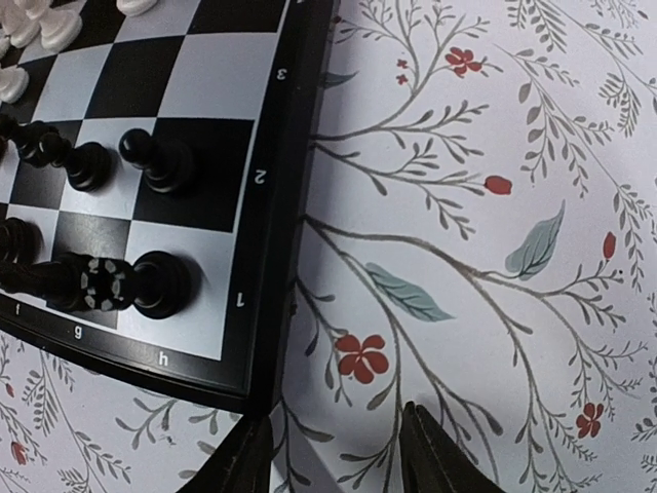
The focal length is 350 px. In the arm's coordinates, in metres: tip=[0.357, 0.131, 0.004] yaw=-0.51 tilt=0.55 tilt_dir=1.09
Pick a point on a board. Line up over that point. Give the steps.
Board: pixel (208, 74)
Where the gripper would land: (335, 420)
Error right in the image ≈ -0.039 m
Error up in the image ≈ 0.109 m
Image right, in the arm's axes = (cos(yaw), sin(yaw)) = (cos(-0.51), sin(-0.51)) = (0.873, -0.488)
Image up, in the arm's axes = (-sin(yaw), cos(yaw)) = (0.488, 0.873)
Move = error right * image right + error up * image up = -0.039 * (0.873, -0.488) + 0.109 * (0.488, 0.873) = (0.019, 0.114) m
Goal = tip + move = (0.357, 0.131) + (0.019, 0.114) = (0.376, 0.245) m
Length of the move = sqrt(0.019^2 + 0.114^2) = 0.116 m
Lined up already (within 0.02 m)? 0.116 >= 0.02, so no
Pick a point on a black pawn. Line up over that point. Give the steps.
Black pawn: pixel (165, 161)
Where the gripper would land: (335, 420)
Error right in the image ≈ -0.046 m
Error up in the image ≈ 0.075 m
Image right, in the arm's axes = (cos(yaw), sin(yaw)) = (cos(-0.51), sin(-0.51)) = (0.873, -0.488)
Image up, in the arm's axes = (-sin(yaw), cos(yaw)) = (0.488, 0.873)
Move = error right * image right + error up * image up = -0.046 * (0.873, -0.488) + 0.075 * (0.488, 0.873) = (-0.004, 0.088) m
Goal = tip + move = (0.357, 0.131) + (-0.004, 0.088) = (0.353, 0.219) m
Length of the move = sqrt((-0.004)^2 + 0.088^2) = 0.088 m
Lined up already (within 0.02 m)? 0.088 >= 0.02, so no
